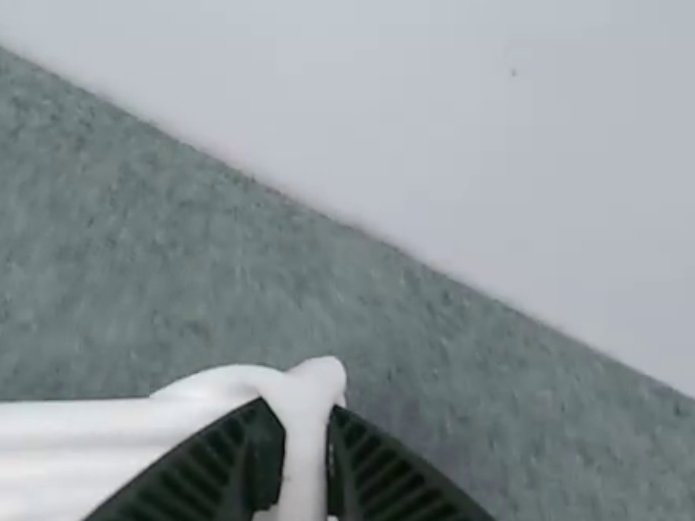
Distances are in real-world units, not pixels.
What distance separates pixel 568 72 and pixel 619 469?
0.224m

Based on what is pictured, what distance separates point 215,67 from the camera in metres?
0.339

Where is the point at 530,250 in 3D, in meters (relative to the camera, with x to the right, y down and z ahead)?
(0.095, -0.005, 0.374)

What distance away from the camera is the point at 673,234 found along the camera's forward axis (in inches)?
13.31

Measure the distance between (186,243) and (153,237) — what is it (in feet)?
0.051

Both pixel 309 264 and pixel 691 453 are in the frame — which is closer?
pixel 309 264

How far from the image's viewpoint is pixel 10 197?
314 mm

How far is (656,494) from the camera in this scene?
395 millimetres

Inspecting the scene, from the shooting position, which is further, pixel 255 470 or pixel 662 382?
pixel 662 382

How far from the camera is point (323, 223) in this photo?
1.245 ft

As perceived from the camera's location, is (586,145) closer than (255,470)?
No

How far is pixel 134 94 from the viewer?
14.10 inches

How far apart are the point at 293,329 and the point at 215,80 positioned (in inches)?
4.92

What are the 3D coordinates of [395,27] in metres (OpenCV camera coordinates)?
(0.019, -0.095, 0.296)

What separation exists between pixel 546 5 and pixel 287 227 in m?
0.164

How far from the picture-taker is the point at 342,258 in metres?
0.375

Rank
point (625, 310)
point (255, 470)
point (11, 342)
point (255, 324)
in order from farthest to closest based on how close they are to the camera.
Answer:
point (625, 310)
point (255, 324)
point (11, 342)
point (255, 470)

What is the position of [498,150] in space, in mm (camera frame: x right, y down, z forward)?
(69, -51, 330)

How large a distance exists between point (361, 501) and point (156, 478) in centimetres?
2.9

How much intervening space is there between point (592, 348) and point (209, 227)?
23.1 centimetres

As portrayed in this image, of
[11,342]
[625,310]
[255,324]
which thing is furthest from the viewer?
[625,310]

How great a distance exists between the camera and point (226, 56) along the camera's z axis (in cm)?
33.2

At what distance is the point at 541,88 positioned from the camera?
11.71 inches
